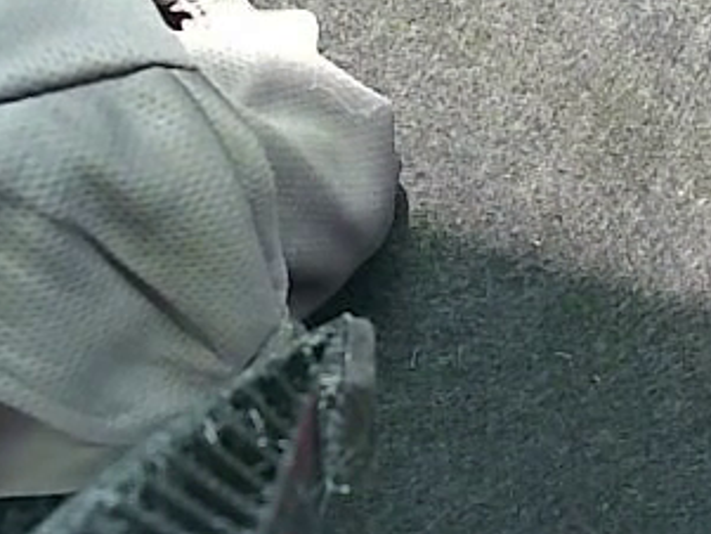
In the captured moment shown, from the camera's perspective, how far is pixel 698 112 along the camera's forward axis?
9.75 inches

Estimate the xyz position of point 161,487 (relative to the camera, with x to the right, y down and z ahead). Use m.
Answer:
(-0.018, 0.021, 0.103)

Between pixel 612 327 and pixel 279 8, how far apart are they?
10.4 cm

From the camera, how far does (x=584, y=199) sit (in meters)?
0.243

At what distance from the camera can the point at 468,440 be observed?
0.239 m

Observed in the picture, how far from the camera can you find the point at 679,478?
24.7cm

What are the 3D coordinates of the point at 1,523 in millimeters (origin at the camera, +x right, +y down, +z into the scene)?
(-71, 51, 226)

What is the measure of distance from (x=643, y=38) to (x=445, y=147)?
54 millimetres

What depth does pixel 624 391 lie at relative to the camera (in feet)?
0.804

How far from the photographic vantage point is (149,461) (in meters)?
0.106

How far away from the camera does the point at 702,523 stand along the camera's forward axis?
0.248 meters

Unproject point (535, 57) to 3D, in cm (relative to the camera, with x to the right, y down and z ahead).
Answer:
(4.1, -4.8, 24.0)

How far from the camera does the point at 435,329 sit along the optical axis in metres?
0.238

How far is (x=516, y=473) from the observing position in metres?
0.241
